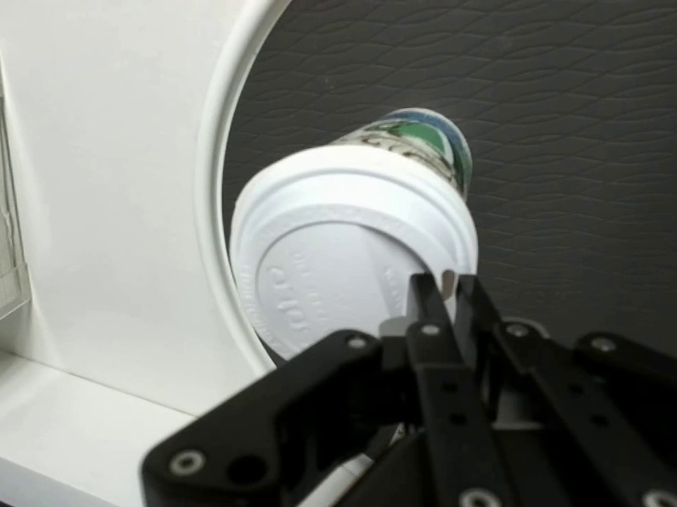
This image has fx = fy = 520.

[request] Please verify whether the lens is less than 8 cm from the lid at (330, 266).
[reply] no
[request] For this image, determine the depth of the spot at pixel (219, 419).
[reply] 9.5 cm
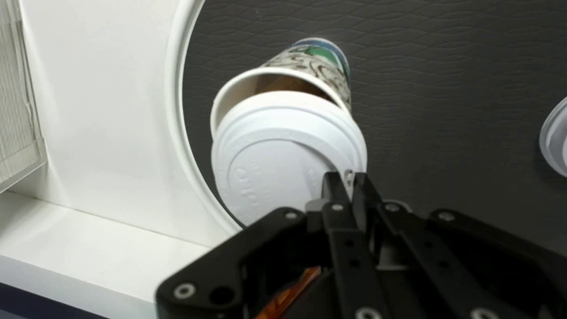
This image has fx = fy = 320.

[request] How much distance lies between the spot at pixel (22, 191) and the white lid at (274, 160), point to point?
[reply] 55.5 cm
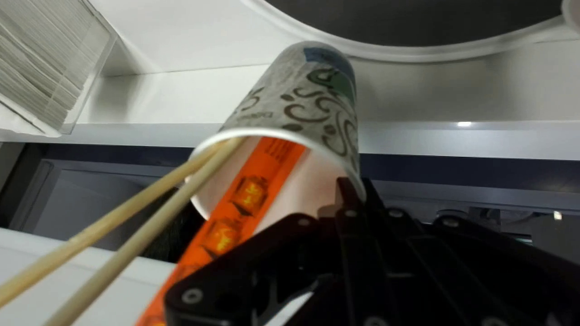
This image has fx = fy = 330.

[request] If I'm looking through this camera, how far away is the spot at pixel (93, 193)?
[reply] 106.6 cm
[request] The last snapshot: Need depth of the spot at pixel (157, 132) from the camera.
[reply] 59.4 cm
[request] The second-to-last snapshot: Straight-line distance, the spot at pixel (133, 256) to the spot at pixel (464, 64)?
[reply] 47.2 cm
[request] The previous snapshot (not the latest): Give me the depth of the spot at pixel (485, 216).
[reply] 31.8 cm
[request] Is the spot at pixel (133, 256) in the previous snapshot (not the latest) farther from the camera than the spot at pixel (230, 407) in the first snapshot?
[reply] yes
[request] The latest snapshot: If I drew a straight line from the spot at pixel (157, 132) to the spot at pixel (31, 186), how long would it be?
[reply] 60.4 cm
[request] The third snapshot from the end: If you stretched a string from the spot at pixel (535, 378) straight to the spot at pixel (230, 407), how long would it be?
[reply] 5.9 cm
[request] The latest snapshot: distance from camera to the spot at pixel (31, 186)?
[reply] 92.9 cm
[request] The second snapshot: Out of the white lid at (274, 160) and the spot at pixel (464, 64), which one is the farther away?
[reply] the spot at pixel (464, 64)
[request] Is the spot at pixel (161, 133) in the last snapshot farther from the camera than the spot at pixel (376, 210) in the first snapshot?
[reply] yes
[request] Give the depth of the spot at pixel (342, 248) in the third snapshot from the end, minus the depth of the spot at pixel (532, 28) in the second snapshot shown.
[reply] -6.0 cm
